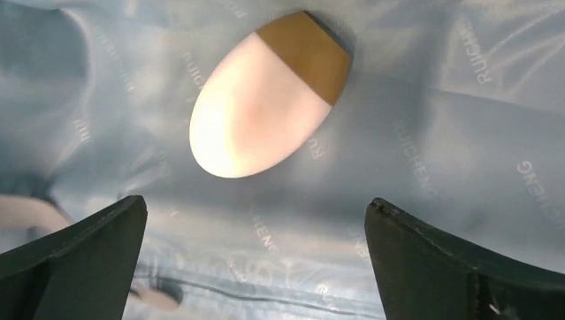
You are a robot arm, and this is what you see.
the point at x=344, y=174 z-depth: 21.0 cm
the point at x=55, y=8 distance to camera: 21.0 cm
the point at x=110, y=262 depth (from camera): 11.3 cm
the point at x=494, y=64 depth: 18.4 cm
